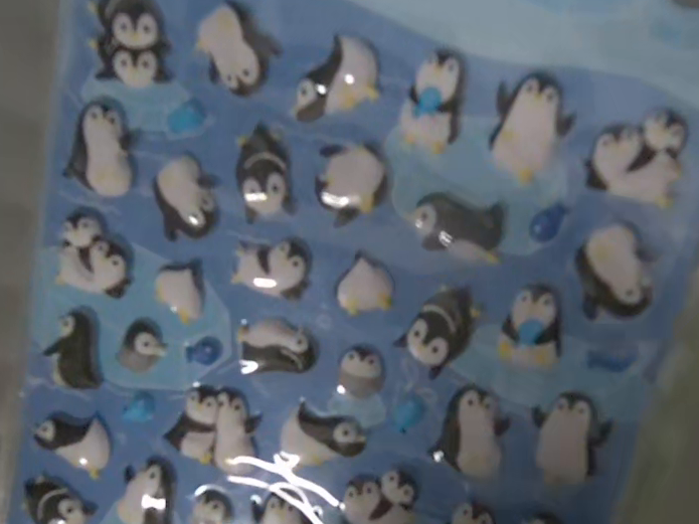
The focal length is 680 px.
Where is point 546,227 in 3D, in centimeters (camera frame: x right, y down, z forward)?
(2.6, -0.4, 9.0)

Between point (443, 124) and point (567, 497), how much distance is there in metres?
0.050

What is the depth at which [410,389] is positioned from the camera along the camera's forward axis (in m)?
0.094

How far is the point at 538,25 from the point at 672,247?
0.032m

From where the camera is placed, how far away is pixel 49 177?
0.109 metres

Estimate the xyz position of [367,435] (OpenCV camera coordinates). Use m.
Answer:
(0.003, 0.024, 0.096)

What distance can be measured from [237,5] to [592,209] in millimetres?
55

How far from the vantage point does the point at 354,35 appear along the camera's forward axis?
0.098 meters

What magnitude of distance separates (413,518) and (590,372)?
3.2cm

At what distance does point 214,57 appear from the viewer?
0.103m

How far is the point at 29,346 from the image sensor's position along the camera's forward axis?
111 mm

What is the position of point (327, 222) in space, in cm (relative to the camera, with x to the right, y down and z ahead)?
(-0.3, -0.4, 9.9)

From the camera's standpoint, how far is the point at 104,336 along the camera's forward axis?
107 millimetres

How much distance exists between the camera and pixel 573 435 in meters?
0.087

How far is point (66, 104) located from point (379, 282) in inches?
2.04

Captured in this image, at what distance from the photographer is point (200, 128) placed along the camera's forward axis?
103mm

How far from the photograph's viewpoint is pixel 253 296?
0.102 m
